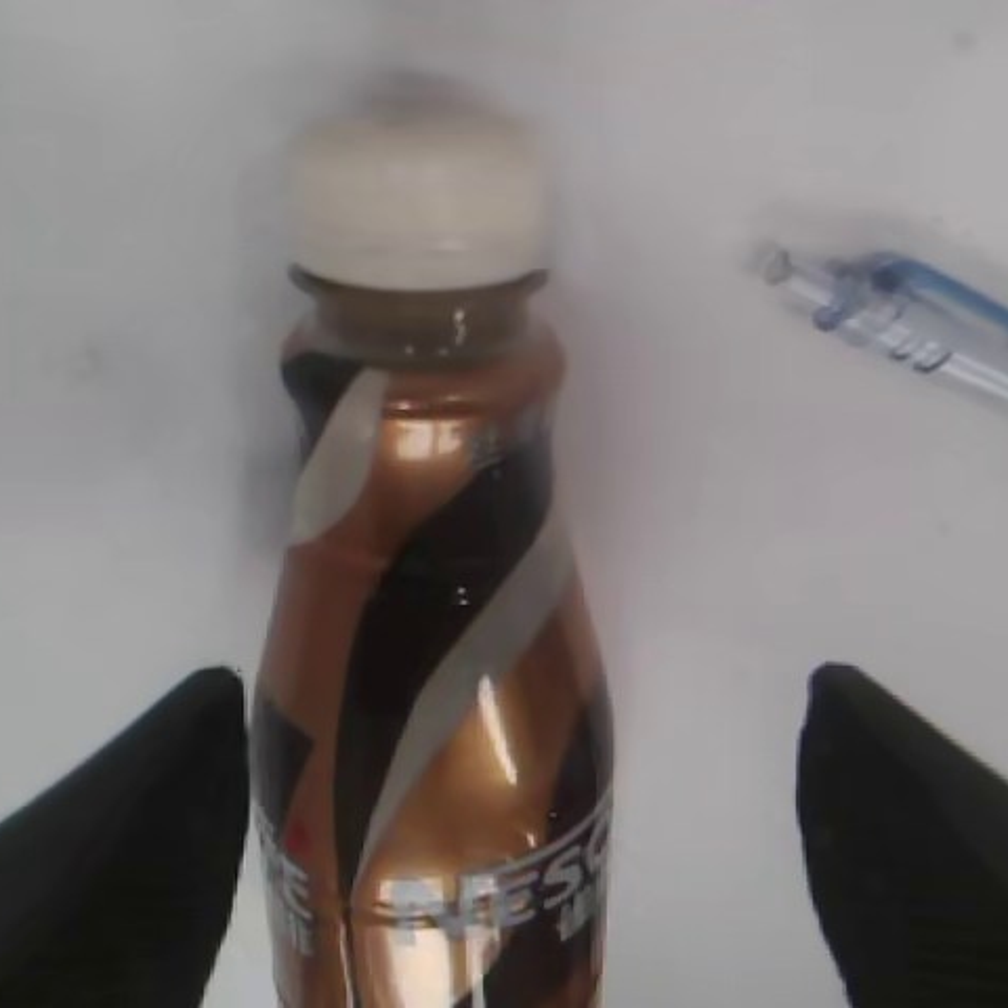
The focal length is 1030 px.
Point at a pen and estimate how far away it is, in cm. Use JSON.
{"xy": [891, 305], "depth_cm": 16.0}
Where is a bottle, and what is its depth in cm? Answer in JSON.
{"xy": [433, 744], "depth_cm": 13.6}
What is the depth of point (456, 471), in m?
0.126
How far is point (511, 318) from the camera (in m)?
0.123
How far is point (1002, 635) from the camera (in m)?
0.203
